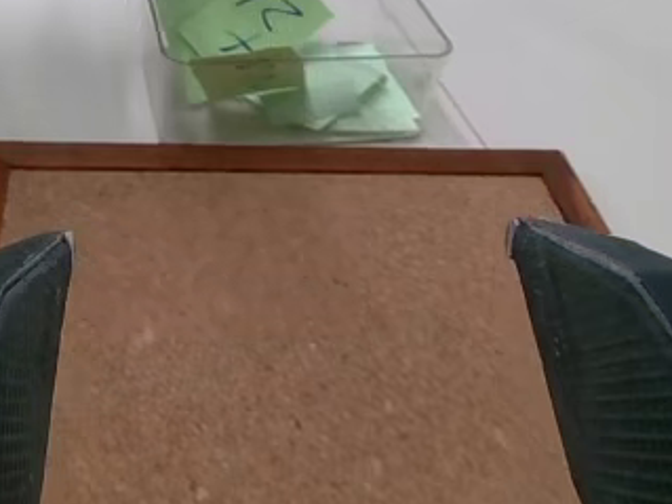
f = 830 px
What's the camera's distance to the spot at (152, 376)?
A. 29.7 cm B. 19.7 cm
A
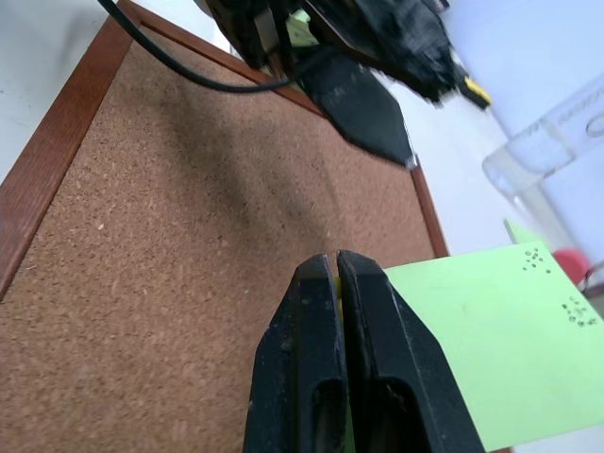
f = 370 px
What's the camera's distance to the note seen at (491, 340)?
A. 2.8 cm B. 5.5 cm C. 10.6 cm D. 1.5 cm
C
